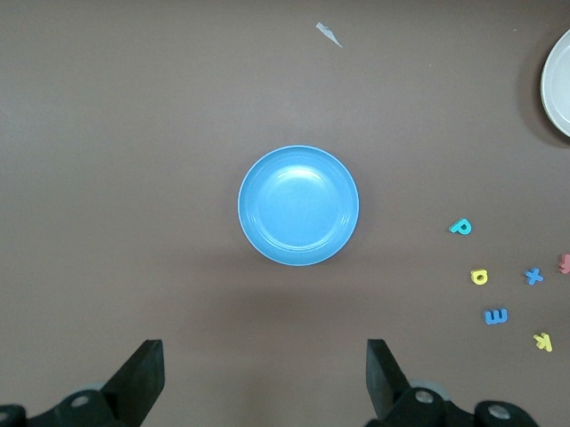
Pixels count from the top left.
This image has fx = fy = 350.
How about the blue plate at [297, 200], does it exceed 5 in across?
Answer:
Yes
